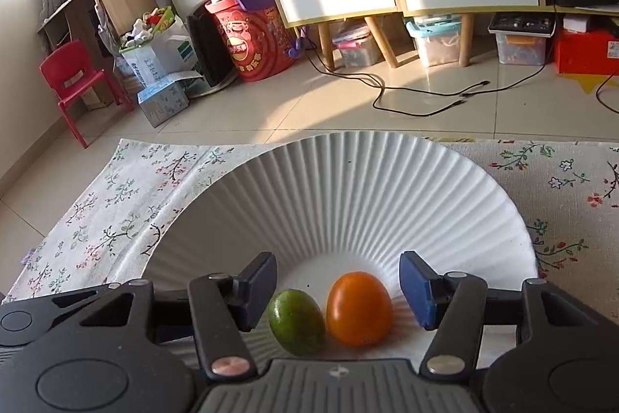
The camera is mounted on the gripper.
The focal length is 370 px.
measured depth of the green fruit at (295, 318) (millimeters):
160
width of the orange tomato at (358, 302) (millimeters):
30
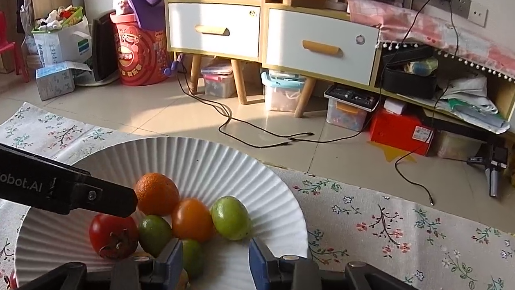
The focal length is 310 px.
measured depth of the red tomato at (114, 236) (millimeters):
189
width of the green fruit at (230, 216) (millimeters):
25
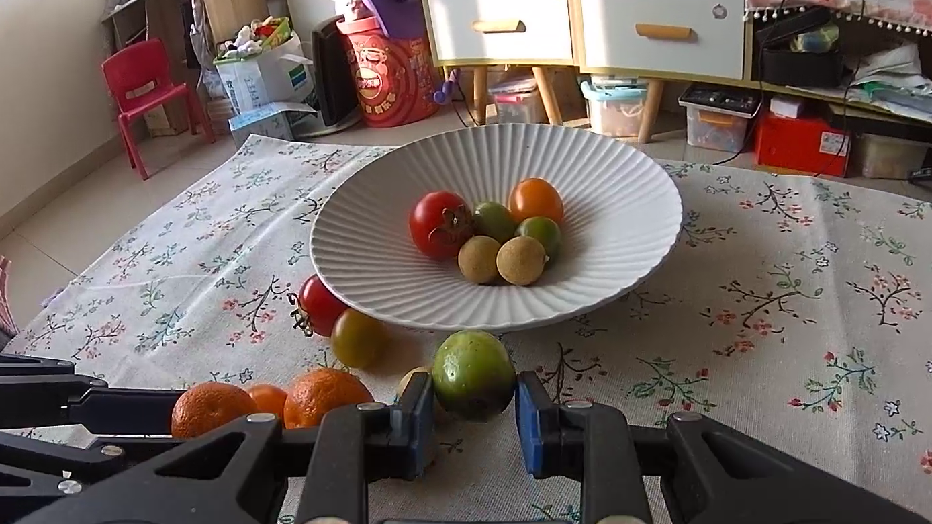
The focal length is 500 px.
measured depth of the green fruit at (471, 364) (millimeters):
141
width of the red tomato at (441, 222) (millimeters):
34
